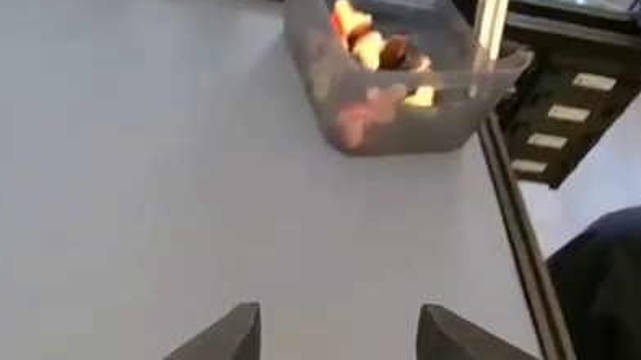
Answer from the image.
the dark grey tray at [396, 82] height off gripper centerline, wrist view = 4cm up
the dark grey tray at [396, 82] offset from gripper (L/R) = 6cm right
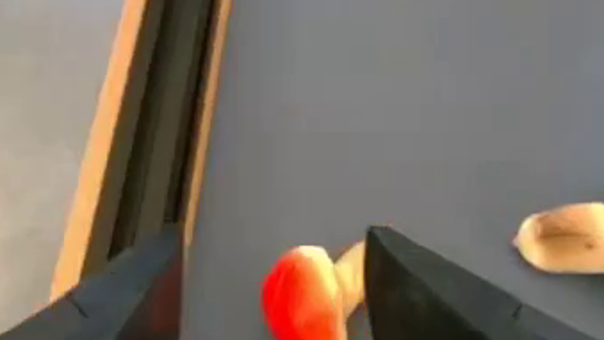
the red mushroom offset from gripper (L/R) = 1cm right
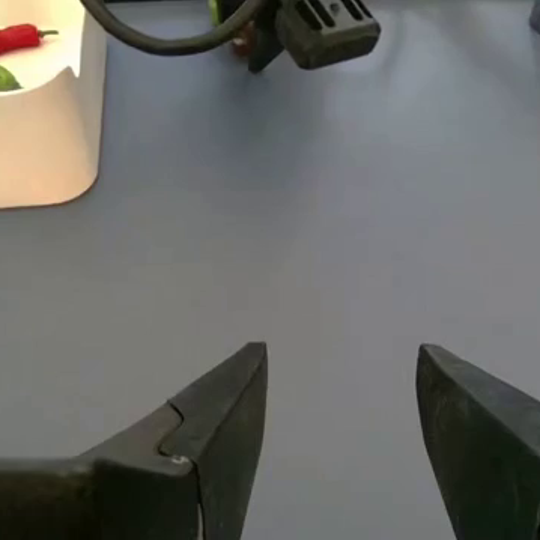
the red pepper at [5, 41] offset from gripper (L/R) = 22cm left
